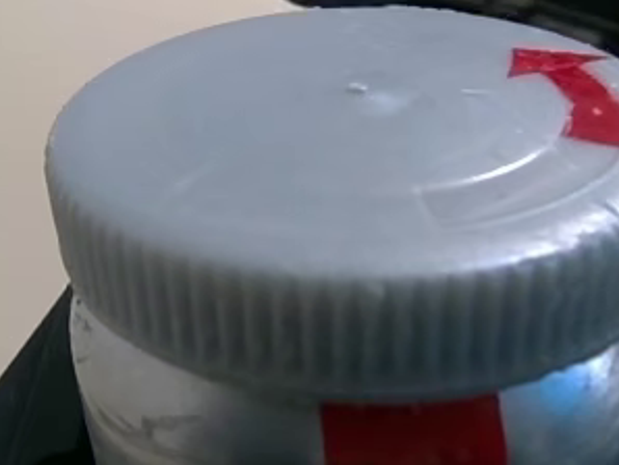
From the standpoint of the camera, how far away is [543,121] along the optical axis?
7.4cm

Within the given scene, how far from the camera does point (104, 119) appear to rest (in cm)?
7.7

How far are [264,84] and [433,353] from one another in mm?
35

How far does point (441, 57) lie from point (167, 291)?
0.042m

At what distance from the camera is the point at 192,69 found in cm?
8.5

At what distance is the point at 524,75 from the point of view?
8.2cm

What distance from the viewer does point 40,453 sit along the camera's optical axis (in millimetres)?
80

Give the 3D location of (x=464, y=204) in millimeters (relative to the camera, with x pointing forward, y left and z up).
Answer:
(64, -12, 2)

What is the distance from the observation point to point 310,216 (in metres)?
0.063

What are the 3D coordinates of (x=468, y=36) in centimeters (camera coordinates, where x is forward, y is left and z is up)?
(9.2, -1.8, 2.2)

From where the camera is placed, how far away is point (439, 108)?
7.7 cm

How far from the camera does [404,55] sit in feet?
0.288

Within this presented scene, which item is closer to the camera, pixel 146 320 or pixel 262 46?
pixel 146 320

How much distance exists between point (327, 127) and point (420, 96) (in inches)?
0.42

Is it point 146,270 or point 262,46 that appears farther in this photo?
point 262,46

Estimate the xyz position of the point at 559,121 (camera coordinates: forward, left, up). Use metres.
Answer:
(0.074, -0.022, 0.010)

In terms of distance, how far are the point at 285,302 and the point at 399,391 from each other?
0.038 feet

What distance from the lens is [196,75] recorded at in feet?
0.277

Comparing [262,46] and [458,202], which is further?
[262,46]

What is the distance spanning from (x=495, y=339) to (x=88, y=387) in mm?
41
